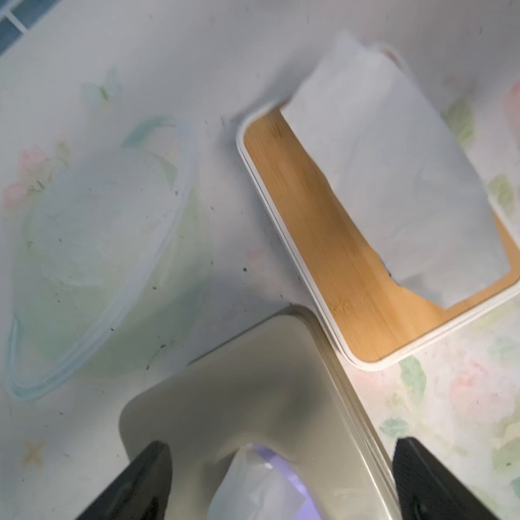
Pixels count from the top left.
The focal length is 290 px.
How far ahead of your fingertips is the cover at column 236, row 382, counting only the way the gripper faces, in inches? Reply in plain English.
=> The approach depth from the fingertips to the cover at column 236, row 382 is about 1.6 in.
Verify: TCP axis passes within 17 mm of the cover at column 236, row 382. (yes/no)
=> No
